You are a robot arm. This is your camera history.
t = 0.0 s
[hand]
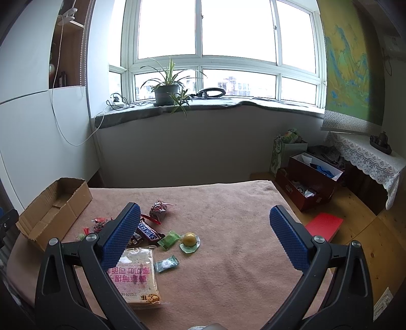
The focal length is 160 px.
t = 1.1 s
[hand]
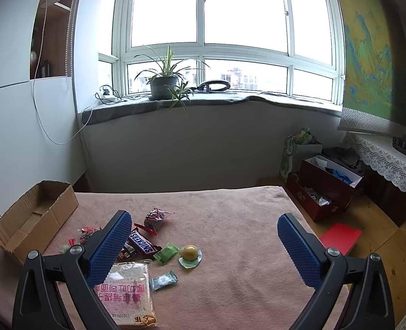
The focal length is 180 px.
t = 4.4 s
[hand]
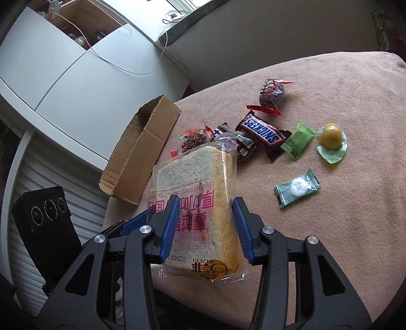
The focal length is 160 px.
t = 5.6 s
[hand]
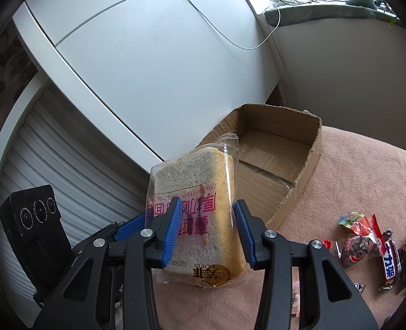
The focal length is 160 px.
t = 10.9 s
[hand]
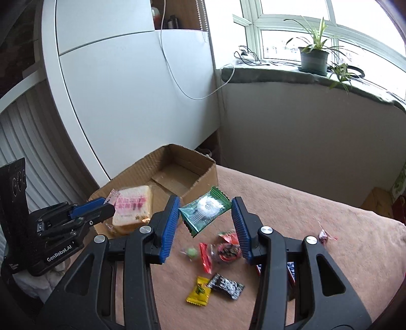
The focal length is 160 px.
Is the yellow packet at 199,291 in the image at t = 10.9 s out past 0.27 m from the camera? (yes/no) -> no
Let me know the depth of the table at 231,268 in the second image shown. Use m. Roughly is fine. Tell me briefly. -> Close to 0.25 m.
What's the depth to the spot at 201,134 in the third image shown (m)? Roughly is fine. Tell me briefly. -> That's 0.24 m.
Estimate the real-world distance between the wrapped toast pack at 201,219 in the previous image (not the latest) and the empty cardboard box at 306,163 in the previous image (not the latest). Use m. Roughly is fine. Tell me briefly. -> That's roughly 0.13 m.
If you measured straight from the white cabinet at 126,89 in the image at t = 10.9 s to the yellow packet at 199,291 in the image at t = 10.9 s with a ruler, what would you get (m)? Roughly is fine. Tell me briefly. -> I get 0.49 m.
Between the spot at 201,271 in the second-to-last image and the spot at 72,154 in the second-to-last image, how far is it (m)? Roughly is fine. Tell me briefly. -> Somewhere around 0.41 m.
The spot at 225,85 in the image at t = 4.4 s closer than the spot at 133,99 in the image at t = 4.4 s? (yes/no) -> yes
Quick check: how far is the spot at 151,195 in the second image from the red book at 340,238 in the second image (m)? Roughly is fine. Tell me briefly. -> Estimated: 0.73 m.
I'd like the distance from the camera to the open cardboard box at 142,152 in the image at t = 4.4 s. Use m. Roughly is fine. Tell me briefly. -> Estimated at 0.30 m.
